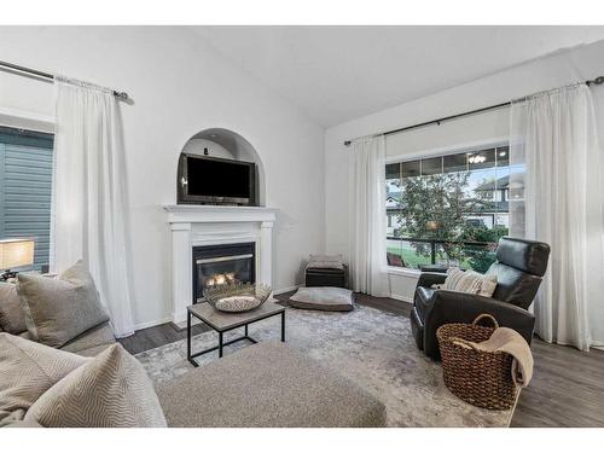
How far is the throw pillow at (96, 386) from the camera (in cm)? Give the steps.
Edge pixels: (26, 418), (166, 419)
Actual span ~ 30.7 cm
Span in pixels = sqrt((166 - 26)**2 + (419 - 418)**2) = 140 px
Focal length ~ 280 px
Depth = focal length * actual span / span in pixels = 280 * 30.7 / 140 = 61.4 cm
